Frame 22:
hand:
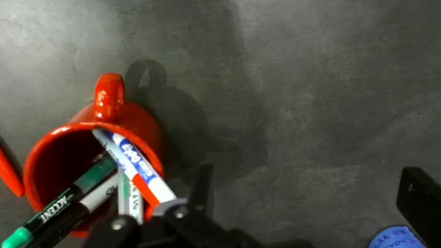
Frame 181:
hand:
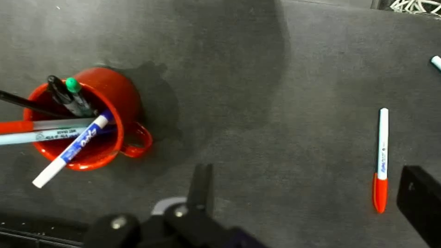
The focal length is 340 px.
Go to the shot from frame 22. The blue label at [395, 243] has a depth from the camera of 14in.
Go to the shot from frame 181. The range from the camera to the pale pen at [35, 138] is 13in.
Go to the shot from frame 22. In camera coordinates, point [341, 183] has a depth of 14in.
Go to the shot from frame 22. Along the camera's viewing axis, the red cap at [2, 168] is 12in out.
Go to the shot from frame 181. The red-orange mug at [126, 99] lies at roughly 14in from the camera.
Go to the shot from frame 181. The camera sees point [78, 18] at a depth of 15in.
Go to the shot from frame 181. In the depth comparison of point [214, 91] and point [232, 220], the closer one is point [214, 91].
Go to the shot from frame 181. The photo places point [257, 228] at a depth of 18in.
